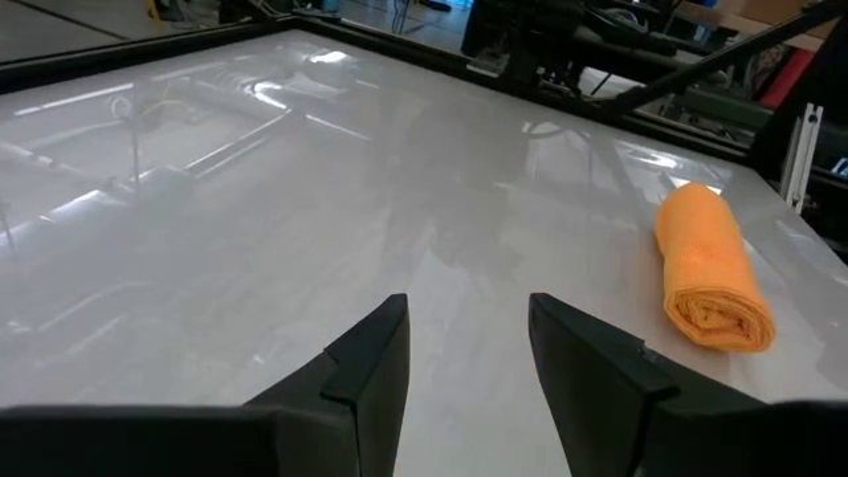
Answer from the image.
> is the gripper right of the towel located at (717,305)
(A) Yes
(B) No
B
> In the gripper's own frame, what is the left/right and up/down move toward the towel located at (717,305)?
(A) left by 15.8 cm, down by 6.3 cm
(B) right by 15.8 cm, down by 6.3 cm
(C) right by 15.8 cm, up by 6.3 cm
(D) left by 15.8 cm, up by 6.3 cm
B
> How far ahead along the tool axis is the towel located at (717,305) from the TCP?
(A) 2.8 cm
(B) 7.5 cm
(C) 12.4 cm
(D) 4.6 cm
C
